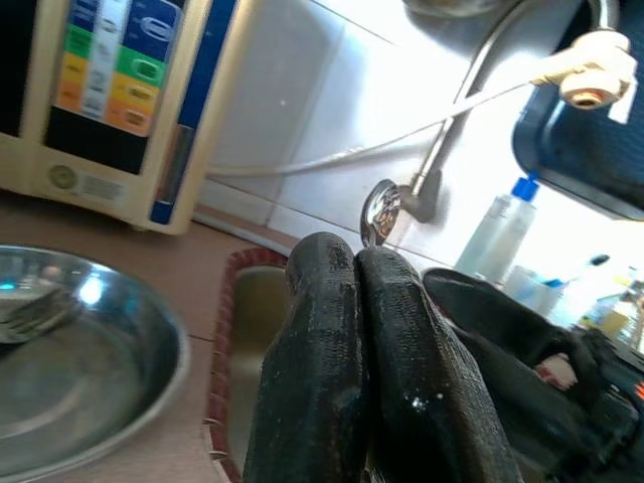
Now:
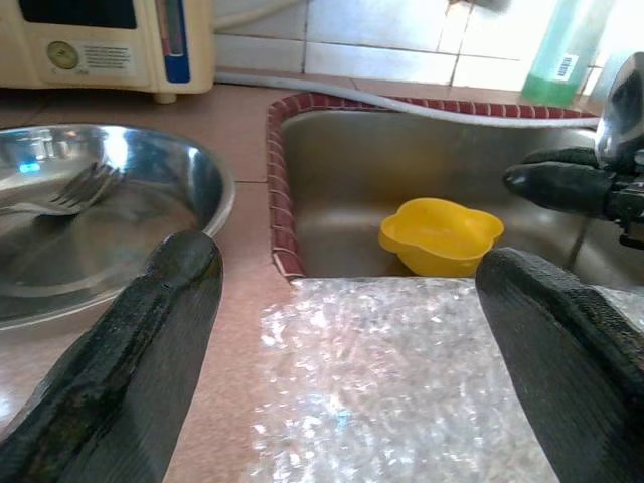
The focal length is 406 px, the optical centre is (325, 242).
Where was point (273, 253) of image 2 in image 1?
[203, 424]
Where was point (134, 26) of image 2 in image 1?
[137, 173]
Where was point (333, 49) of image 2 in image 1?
[296, 215]
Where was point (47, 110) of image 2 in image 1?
[23, 213]
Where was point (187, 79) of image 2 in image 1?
[167, 222]
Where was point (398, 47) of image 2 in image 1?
[350, 229]
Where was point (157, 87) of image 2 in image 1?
[137, 221]
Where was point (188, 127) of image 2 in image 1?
[153, 262]
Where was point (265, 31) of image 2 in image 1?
[243, 186]
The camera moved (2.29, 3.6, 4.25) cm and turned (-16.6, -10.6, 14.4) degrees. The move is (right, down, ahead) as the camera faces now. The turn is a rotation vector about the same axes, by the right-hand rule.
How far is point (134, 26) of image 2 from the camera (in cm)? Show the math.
Same point in image 1: (137, 173)
Lens distortion: small
Corrected for the turn = (137, 173) rotated by (16.6, 10.6, -14.4) degrees = (185, 95)
Parallax in y = 95 - 26 = 69 px
Pixels from centre = 95 - 242 = -147 px
Depth = (focal length × move down - pixels from centre × move ahead) / parallax = (406 × 3.6 - (-147) × 4.25) / 69 = (1461.6 - (-624.75)) / 69 = 2086.35 / 69 = 30.2 cm
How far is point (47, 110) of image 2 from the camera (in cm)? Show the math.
Same point in image 1: (23, 213)
Lens distortion: small
Corrected for the turn = (23, 213) rotated by (16.6, 10.6, -14.4) degrees = (106, 164)
Parallax in x = 106 - 47 = 59 px
Pixels from centre = 106 - 325 = -219 px
Depth = (focal length × move right - pixels from centre × move ahead) / parallax = (406 × 2.29 - (-219) × 4.25) / 59 = (929.74 - (-930.75)) / 59 = 1860.49 / 59 = 31.5 cm
